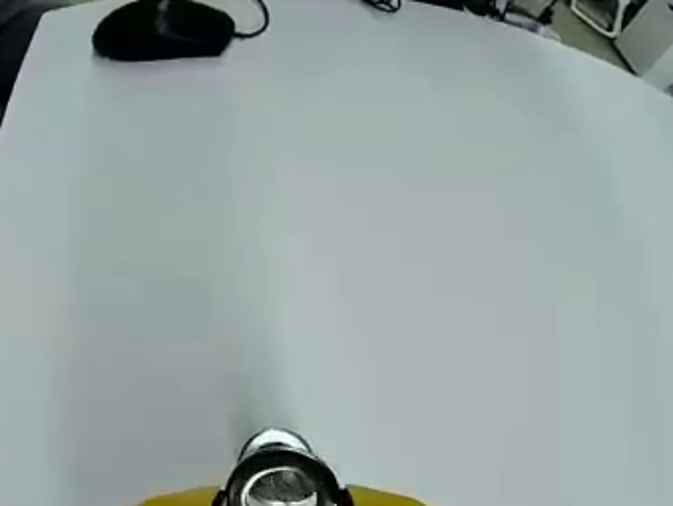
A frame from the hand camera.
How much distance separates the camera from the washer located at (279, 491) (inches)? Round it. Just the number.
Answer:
5
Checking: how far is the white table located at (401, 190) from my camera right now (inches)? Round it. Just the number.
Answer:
11
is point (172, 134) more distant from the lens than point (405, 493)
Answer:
yes
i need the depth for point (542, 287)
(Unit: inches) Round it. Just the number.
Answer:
11
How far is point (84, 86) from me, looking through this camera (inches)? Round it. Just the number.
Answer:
10
